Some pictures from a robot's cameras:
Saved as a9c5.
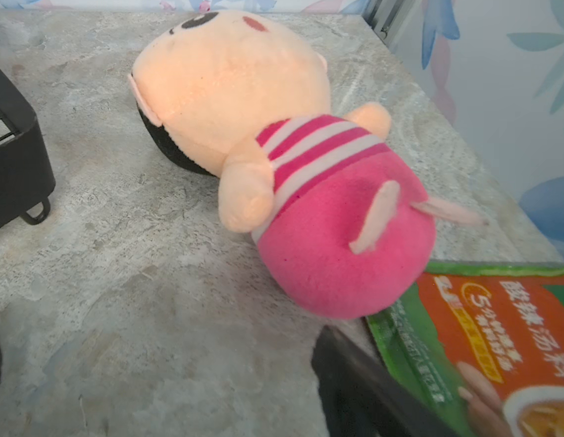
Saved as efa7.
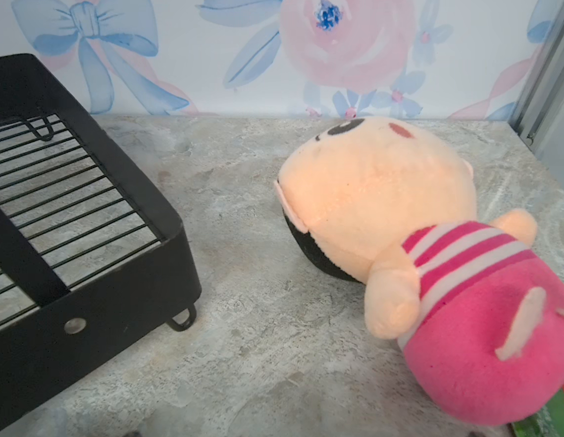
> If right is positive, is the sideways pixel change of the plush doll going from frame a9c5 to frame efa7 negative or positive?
positive
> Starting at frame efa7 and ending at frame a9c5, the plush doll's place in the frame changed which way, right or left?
left
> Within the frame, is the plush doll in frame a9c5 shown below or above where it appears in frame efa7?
above
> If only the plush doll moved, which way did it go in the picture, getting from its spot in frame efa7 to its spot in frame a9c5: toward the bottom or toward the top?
toward the top
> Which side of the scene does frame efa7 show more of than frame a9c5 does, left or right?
left
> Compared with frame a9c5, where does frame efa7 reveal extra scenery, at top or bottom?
top
